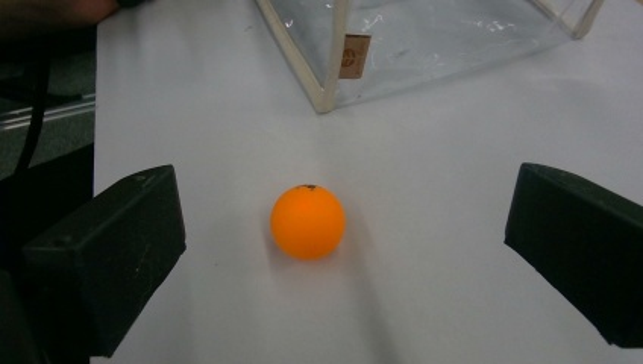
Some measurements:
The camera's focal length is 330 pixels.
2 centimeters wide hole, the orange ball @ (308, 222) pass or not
nope
